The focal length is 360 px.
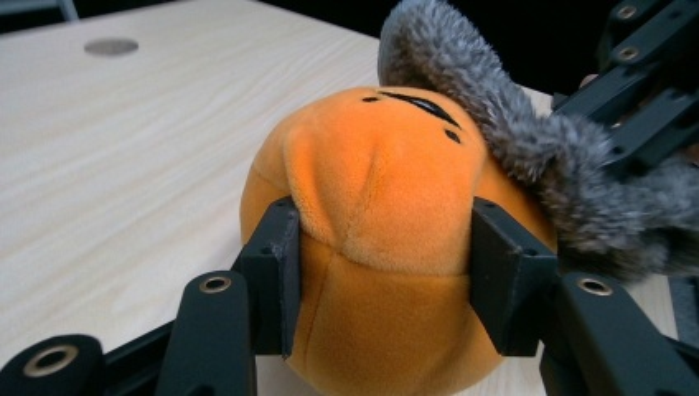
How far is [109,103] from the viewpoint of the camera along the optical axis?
0.961 feet

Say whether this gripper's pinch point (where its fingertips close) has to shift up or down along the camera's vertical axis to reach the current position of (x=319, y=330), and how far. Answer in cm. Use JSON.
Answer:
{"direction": "down", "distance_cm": 2.6}

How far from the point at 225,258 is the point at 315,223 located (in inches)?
4.91

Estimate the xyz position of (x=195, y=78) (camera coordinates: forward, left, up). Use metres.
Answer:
(0.342, 0.148, 0.115)

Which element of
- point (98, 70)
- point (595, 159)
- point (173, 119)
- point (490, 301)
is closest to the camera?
point (490, 301)

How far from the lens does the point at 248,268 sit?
72mm

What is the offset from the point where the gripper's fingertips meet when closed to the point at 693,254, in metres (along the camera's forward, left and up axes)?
(0.017, -0.117, -0.013)

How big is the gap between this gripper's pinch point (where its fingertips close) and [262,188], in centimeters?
4.0

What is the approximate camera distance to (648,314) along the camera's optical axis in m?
0.202

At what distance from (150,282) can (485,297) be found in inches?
6.47

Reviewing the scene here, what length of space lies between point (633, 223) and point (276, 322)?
114 mm

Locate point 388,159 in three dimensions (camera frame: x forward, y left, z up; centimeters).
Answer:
(8.8, -0.9, 1.0)

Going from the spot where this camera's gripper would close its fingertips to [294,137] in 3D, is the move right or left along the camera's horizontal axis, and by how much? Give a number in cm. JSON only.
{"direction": "left", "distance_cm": 2.5}

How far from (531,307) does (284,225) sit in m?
0.055

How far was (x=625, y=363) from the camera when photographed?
0.048 metres

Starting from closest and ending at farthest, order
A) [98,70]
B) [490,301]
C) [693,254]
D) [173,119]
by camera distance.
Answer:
[490,301]
[693,254]
[173,119]
[98,70]

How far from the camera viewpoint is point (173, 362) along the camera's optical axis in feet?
0.160

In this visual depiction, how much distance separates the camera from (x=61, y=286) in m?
0.172

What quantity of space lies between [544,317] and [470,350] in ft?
0.094

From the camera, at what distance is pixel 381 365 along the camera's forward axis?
0.088 m

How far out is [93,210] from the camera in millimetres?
209

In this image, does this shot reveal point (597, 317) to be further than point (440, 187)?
No

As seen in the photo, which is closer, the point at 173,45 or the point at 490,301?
the point at 490,301

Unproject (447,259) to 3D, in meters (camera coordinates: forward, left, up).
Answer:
(0.087, -0.024, -0.015)

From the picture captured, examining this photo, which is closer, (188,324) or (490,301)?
(188,324)

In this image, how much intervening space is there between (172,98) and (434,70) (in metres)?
0.266

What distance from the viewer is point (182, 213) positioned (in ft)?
0.704
